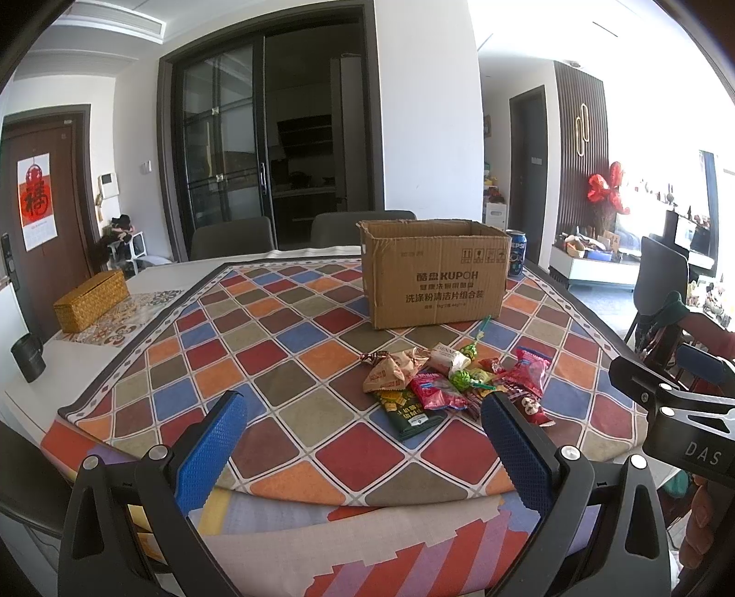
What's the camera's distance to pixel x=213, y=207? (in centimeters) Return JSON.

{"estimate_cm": 174}

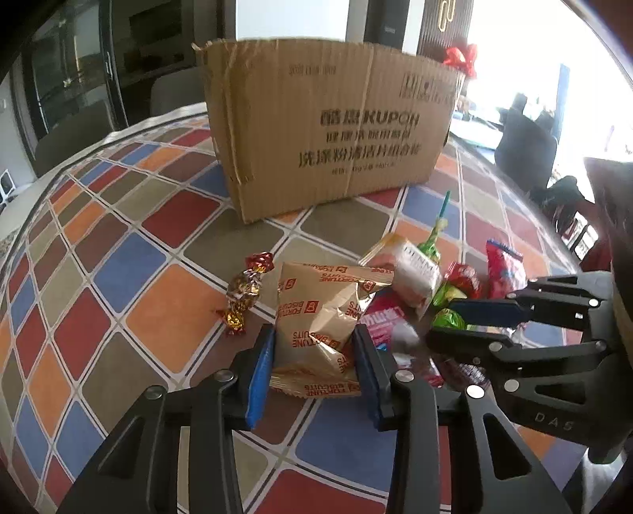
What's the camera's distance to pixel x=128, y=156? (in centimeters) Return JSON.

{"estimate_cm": 30}

